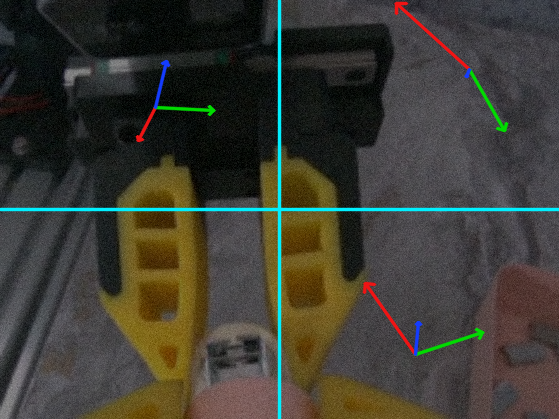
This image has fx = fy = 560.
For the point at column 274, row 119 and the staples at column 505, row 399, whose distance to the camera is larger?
the staples at column 505, row 399
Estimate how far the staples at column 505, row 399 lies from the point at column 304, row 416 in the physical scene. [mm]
298 mm
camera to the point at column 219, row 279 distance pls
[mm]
364 mm
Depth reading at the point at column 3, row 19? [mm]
375 mm
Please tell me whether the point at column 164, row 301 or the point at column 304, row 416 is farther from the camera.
the point at column 164, row 301
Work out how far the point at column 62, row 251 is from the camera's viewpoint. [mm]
356 mm
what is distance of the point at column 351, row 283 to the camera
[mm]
146 mm
